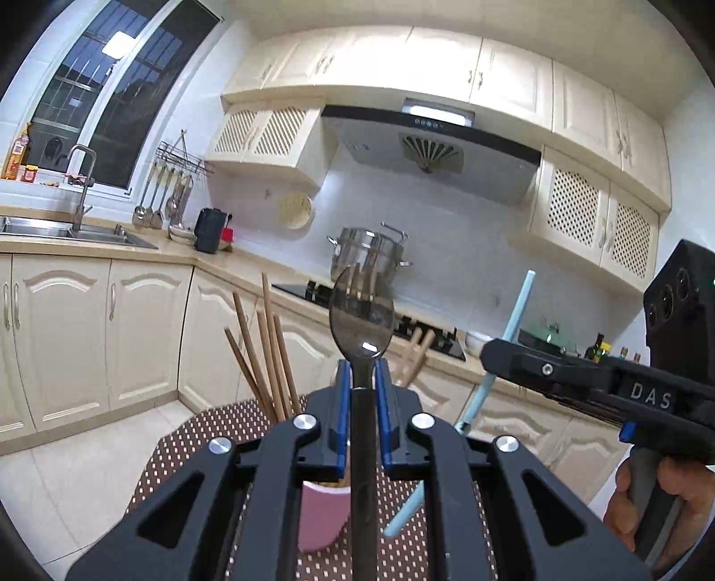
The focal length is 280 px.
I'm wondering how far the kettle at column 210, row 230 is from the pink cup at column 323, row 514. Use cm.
137.5 centimetres
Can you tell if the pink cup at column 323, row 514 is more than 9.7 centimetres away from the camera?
Yes
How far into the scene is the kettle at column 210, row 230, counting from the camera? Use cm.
121.9 centimetres
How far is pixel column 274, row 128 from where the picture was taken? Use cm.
122.1 centimetres
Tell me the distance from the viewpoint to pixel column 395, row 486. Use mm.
316 millimetres
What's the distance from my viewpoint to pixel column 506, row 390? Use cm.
72.2 centimetres
